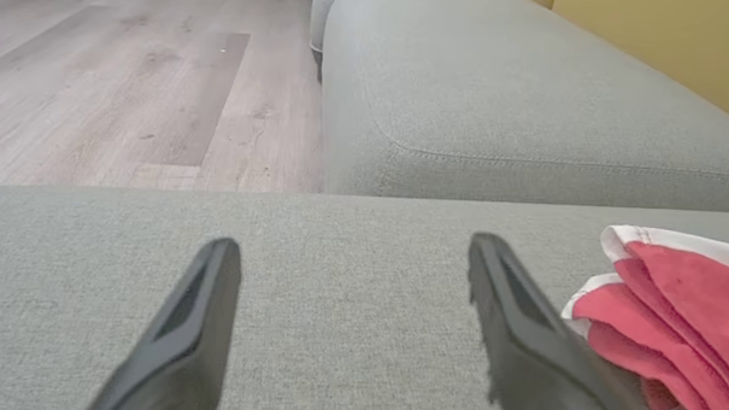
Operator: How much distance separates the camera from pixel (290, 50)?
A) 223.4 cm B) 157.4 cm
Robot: A)
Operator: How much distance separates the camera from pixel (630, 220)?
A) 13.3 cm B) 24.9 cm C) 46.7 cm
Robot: C)
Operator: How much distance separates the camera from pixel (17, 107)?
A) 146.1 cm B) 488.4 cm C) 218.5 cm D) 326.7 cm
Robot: A)
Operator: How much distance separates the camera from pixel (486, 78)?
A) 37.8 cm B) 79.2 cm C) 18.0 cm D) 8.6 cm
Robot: B)
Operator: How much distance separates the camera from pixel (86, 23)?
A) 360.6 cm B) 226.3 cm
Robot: B)
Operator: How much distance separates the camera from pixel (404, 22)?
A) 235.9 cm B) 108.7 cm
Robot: B)
